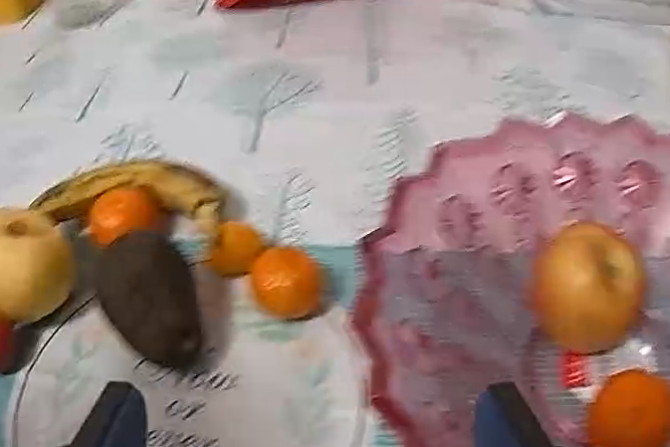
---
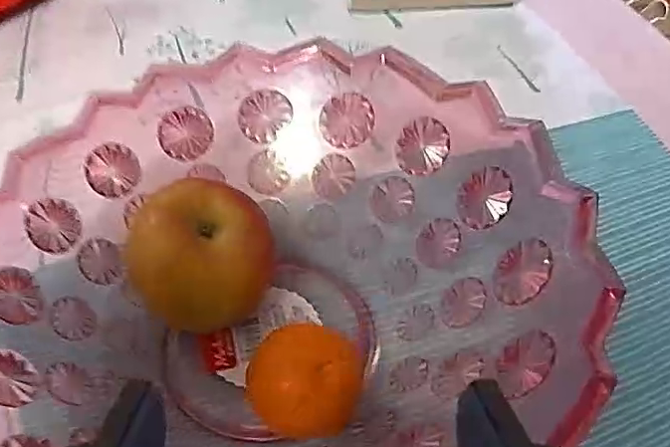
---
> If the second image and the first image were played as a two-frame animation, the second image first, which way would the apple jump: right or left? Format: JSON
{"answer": "right"}
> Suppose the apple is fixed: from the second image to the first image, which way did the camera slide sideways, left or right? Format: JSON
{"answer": "left"}
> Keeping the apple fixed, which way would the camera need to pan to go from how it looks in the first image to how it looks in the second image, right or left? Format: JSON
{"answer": "right"}
